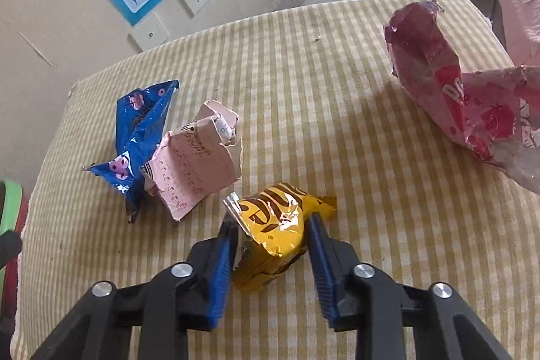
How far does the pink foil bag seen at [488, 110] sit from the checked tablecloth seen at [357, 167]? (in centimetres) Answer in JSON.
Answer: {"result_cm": 9.1}
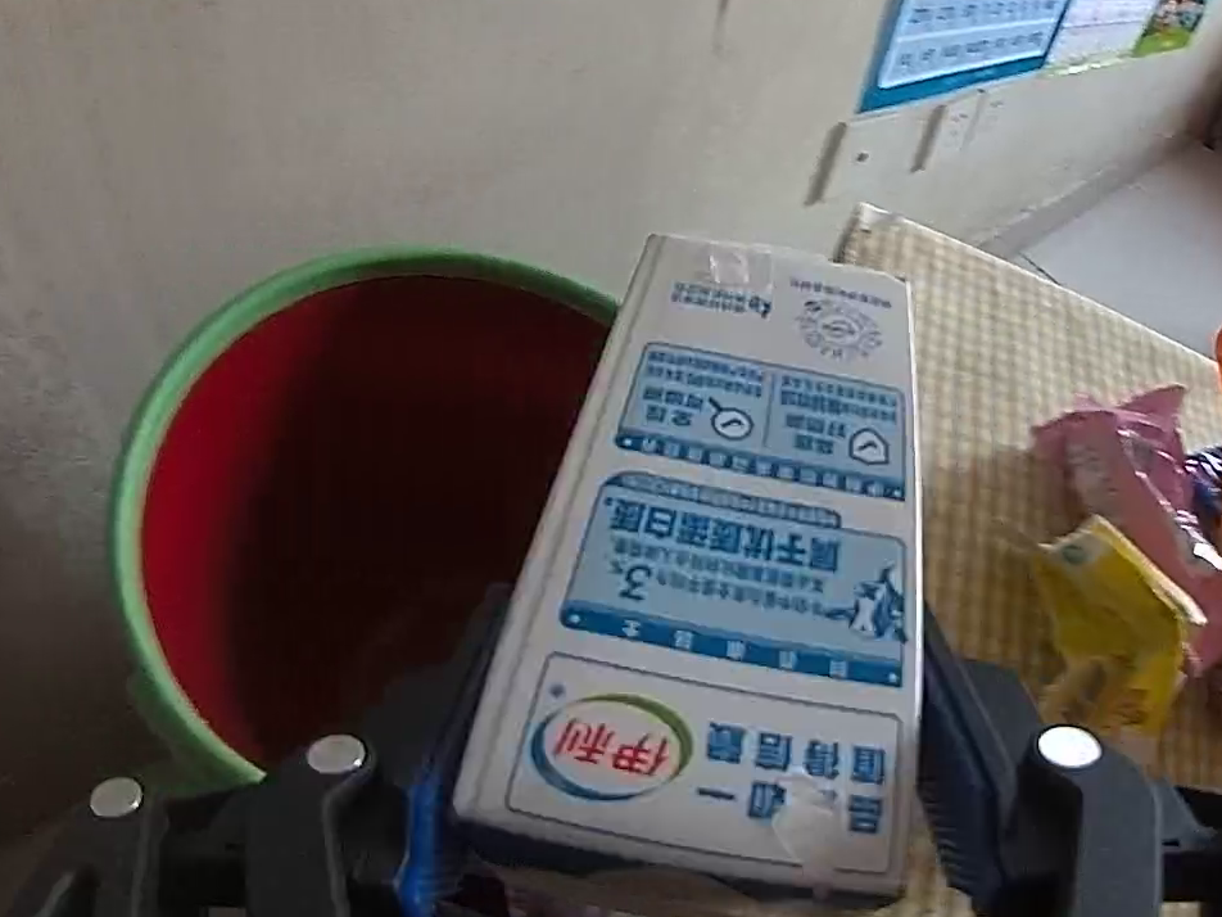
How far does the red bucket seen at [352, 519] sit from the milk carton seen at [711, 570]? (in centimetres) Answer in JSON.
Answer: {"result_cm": 36.3}
